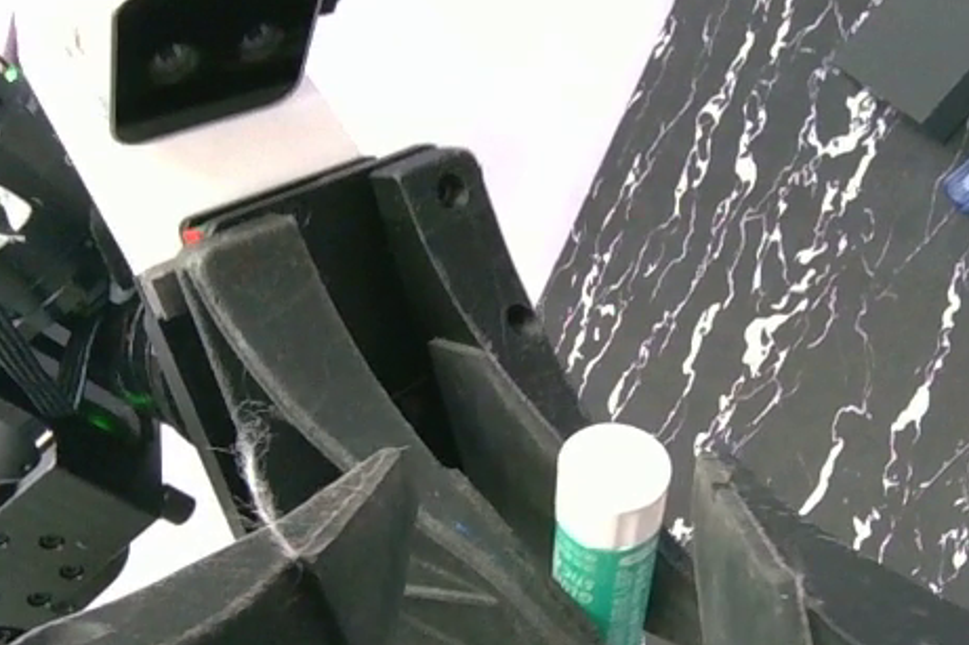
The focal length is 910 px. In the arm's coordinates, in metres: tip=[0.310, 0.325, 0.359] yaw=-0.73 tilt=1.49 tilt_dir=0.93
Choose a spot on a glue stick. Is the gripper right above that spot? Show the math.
Glue stick: pixel (610, 459)
Going straight down, the gripper lands at: (593, 487)
Offset right in the picture: about 0.000 m
Offset up in the picture: about 0.006 m
Picture right, in the arm's axes = (cos(yaw), sin(yaw)) = (cos(-0.73), sin(-0.73)) = (0.745, -0.667)
Picture up, in the arm's axes = (-sin(yaw), cos(yaw)) = (0.667, 0.745)
Move = offset right * picture right + offset up * picture up = 0.000 * (0.745, -0.667) + 0.006 * (0.667, 0.745) = (0.004, 0.004) m
Goal = tip + move = (0.310, 0.325) + (0.004, 0.004) = (0.314, 0.329) m
Length of the move = sqrt(0.004^2 + 0.004^2) = 0.006 m
Lined up (within 0.02 m)? 0.006 < 0.02, so yes
